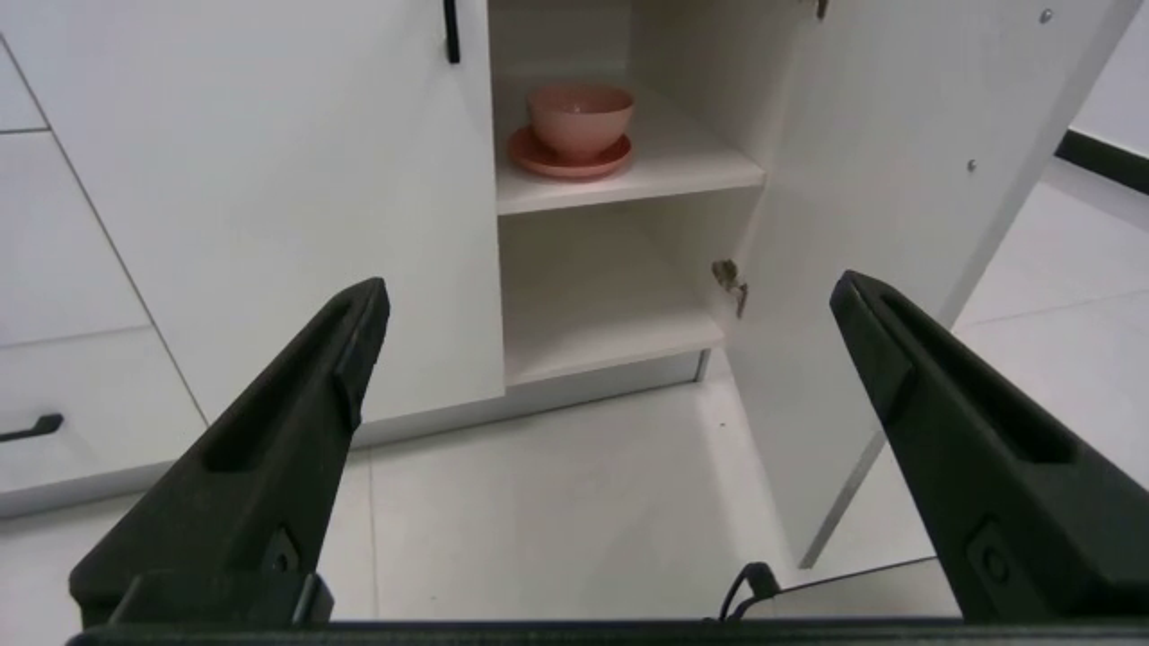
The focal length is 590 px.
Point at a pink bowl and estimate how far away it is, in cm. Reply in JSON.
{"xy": [580, 131], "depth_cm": 71.2}
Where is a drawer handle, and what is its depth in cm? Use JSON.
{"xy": [49, 422], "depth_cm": 64.5}
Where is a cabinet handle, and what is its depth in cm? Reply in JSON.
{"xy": [453, 56], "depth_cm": 52.6}
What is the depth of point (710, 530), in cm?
80.0
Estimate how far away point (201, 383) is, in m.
0.68
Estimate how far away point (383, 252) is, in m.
0.64
